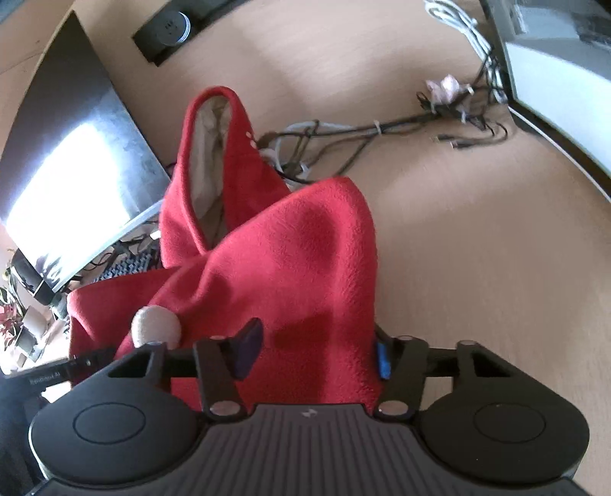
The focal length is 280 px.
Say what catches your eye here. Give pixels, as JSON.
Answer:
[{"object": "cream pom-pom", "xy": [155, 327]}]

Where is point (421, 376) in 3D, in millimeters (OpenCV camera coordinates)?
(31, 32, 70)

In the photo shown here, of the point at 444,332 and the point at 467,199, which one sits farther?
the point at 467,199

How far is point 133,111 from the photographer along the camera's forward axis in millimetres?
434

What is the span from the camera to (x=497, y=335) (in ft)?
0.49

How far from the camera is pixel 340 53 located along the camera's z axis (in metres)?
0.32

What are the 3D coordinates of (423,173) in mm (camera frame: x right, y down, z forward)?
(133, -98, 300)

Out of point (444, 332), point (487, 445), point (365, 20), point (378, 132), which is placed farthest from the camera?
point (378, 132)

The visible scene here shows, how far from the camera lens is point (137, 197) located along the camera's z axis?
450mm

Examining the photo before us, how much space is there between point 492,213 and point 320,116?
29.5cm

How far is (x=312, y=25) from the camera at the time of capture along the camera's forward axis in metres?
0.30

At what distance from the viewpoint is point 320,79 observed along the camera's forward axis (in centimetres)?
36.1

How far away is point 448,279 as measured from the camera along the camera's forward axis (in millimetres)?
203

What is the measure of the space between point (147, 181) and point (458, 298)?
0.47m

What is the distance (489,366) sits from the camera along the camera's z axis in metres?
0.07

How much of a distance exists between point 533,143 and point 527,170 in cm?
5.3

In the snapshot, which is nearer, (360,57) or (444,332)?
(444,332)

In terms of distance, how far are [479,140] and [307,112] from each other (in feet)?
0.84
